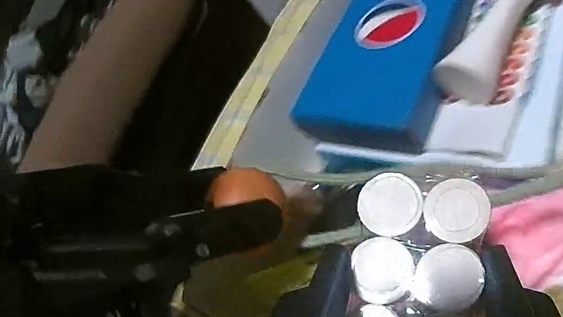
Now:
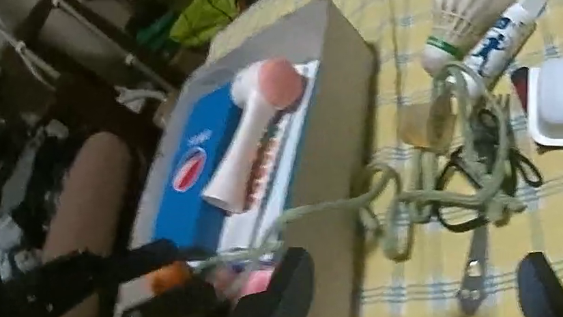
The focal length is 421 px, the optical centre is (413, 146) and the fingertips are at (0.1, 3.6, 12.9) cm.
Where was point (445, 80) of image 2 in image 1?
out of view
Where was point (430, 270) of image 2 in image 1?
out of view
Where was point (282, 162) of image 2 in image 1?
[546, 60]
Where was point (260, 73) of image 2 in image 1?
out of view
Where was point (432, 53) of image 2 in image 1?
out of view
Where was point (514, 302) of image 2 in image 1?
out of view
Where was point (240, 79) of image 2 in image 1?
out of view
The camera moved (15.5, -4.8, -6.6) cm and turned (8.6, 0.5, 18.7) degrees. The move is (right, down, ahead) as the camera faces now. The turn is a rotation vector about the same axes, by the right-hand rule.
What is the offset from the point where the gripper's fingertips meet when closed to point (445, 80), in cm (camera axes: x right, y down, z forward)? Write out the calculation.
Same point in image 1: out of view, so can't triangulate
Estimated depth ≈ 27.3 cm
Right of the camera = (x − centre x) × depth / focal length = (445 − 413) × 27.3 / 421 = 2.1 cm
Down from the camera = (y − centre y) × depth / focal length = (80 − 146) × 27.3 / 421 = -4.3 cm
From the fingertips = (right, down, depth) − fingertips = (2.1, -4.3, 27.3) − (0.1, 3.6, 12.9) = (2.0, -7.9, 14.4) cm
If I closed now, would that point be between the fingertips? no
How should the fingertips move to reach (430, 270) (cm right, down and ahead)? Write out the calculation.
Same point in image 1: out of view, so can't triangulate
Estimated depth ≈ 22.9 cm
Right of the camera ≈ 0.9 cm
Down from the camera ≈ 6.9 cm
From the fingertips = (right, down, depth) − fingertips = (0.9, 6.9, 22.9) − (0.1, 3.6, 12.9) = (0.8, 3.3, 10.0) cm
If I closed now, would that point be between the fingertips? no
